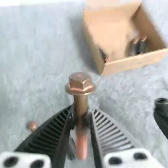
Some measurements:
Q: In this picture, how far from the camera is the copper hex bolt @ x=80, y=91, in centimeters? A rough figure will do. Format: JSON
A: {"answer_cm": 11}
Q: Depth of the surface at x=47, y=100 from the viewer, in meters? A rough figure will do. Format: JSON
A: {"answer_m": 0.31}
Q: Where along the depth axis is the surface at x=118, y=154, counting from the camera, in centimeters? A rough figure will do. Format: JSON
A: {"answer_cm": 7}
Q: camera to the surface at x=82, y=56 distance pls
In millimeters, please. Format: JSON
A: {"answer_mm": 344}
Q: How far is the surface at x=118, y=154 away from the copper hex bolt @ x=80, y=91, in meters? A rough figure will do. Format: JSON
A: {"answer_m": 0.05}
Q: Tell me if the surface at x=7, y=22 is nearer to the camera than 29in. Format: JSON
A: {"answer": true}
